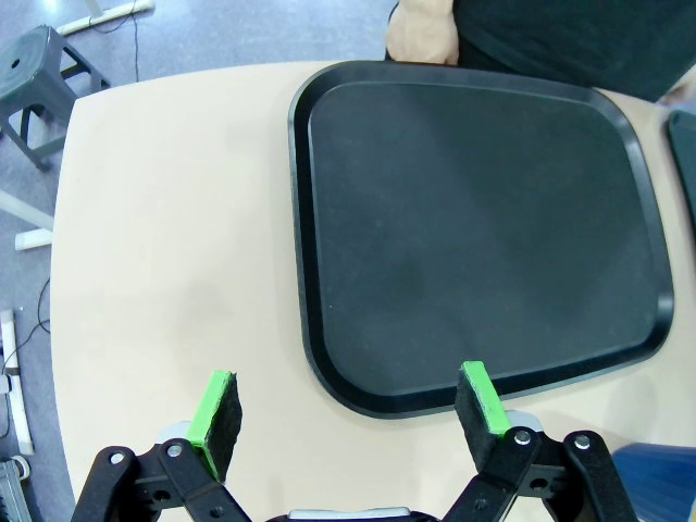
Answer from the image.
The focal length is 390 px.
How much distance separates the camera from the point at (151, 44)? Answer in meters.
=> Approx. 1.197 m.
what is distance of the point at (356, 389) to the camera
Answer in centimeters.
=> Approx. 25.0 cm.
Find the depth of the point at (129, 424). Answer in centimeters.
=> Approx. 23.0 cm.
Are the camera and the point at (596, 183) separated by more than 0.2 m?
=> Yes.
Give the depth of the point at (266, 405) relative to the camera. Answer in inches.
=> Approx. 9.6 in.
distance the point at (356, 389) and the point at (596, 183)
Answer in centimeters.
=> Approx. 27.7 cm.
